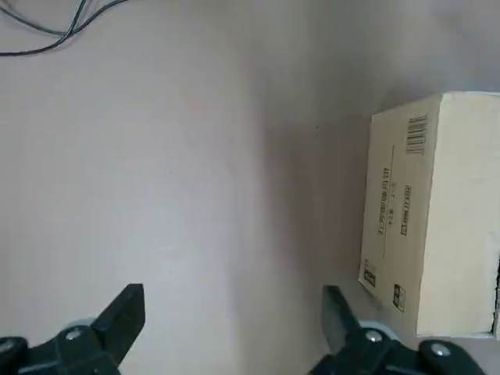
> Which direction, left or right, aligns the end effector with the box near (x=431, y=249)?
right
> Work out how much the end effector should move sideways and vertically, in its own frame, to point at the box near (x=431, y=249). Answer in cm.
right by 25.4 cm, down by 6.3 cm
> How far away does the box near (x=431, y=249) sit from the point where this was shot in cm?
41.8 cm
